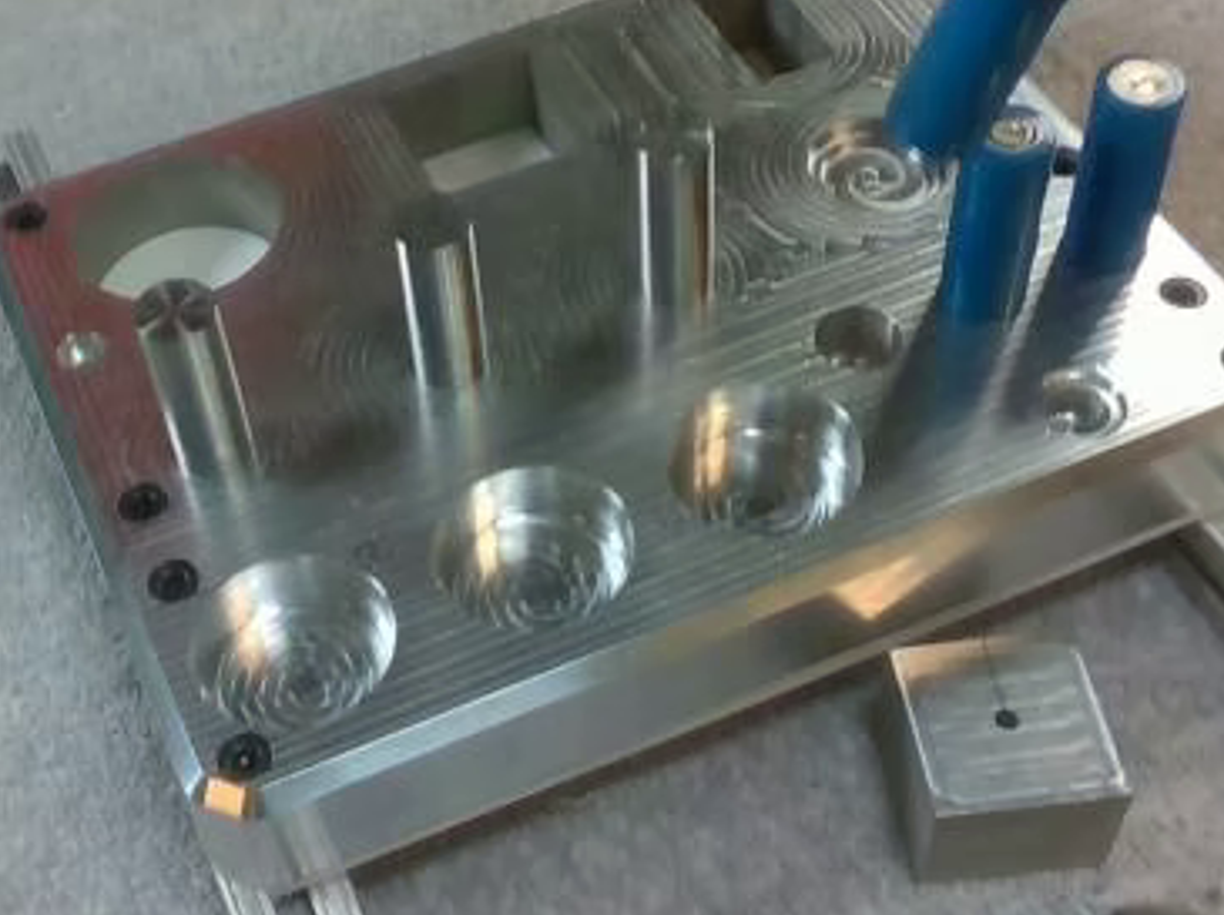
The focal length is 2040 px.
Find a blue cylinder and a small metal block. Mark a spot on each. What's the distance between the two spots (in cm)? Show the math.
Blue cylinder: pixel (984, 35), depth: about 31.1 cm
Small metal block: pixel (1007, 779), depth: about 40.2 cm
Difference across the image: about 13.0 cm
Depth difference = 40.2 - 31.1 = 9.1 cm
Straight-line distance = sqrt(difference across the image^2 + depth difference^2) = sqrt(13.0^2 + 9.1^2) = 15.9 cm
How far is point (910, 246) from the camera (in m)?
0.457
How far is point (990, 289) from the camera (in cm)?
43.3
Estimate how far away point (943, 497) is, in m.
0.412
